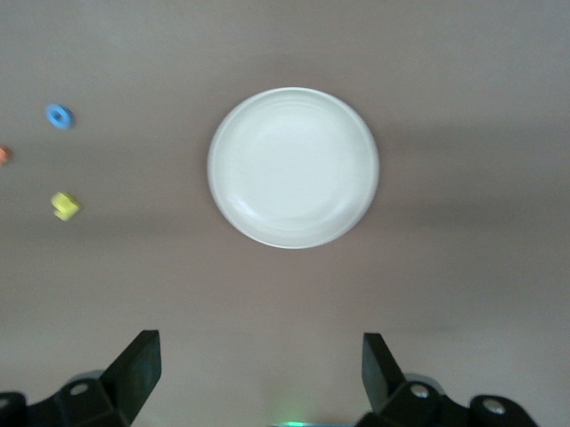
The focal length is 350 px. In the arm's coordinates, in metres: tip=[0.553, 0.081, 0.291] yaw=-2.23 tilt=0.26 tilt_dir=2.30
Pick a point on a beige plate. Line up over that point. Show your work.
Beige plate: at (293, 166)
Going straight down, the gripper lands at: (286, 178)
Gap right in the picture ≈ 0.008 m
Gap up in the picture ≈ 0.015 m
Picture right, in the arm's axes = (cos(yaw), sin(yaw)) = (cos(-2.23), sin(-2.23)) = (-0.612, -0.790)
Picture up, in the arm's axes = (-sin(yaw), cos(yaw)) = (0.790, -0.612)
Move = gap right × picture right + gap up × picture up = 0.008 × (-0.612, -0.790) + 0.015 × (0.790, -0.612) = (0.007, -0.015) m
Goal = tip + move = (0.553, 0.081) + (0.007, -0.015) = (0.560, 0.066) m
Distance to move = √(0.007² + (-0.015)²) = 0.017 m
Already lined up (within 0.02 m)? 0.017 < 0.02, so yes
